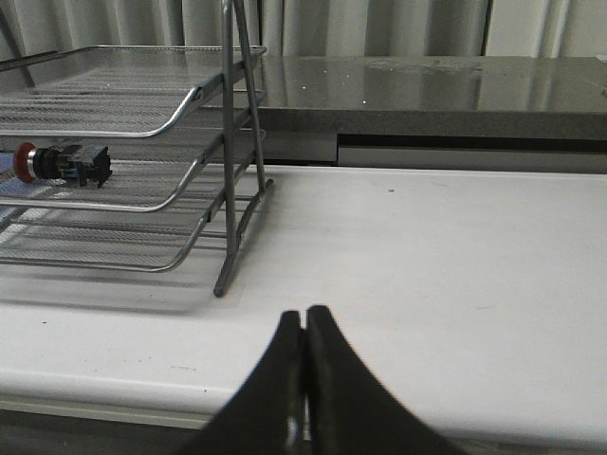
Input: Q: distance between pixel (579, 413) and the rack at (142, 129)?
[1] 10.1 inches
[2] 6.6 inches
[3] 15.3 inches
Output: 3
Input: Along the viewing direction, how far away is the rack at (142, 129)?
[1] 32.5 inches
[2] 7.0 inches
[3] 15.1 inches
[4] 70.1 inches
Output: 3
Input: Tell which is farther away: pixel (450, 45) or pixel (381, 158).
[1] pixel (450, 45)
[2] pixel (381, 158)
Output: 1
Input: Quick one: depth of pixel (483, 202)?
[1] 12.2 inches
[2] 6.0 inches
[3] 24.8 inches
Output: 3
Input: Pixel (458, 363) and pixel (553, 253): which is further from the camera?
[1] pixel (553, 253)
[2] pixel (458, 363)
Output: 1
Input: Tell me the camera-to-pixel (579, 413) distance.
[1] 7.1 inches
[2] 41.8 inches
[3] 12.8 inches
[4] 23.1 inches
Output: 3
